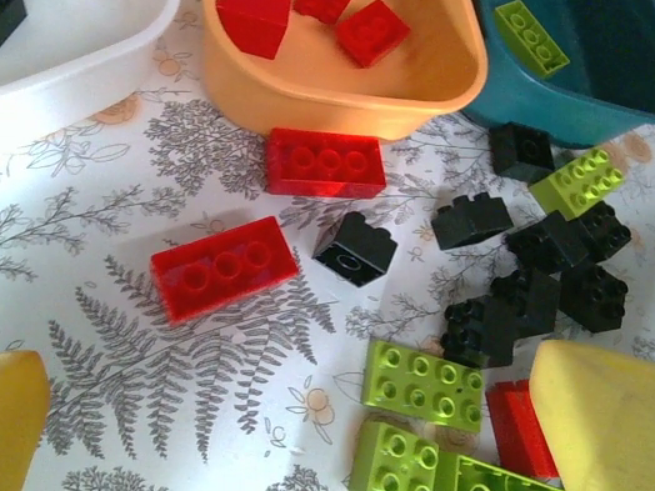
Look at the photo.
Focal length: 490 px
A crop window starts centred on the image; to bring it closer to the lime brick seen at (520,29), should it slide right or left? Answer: right
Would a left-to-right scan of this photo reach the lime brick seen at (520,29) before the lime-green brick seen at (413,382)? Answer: no
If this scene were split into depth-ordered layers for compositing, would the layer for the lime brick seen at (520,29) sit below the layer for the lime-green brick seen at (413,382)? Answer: yes
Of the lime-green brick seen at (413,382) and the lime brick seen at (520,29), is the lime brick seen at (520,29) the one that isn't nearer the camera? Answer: yes
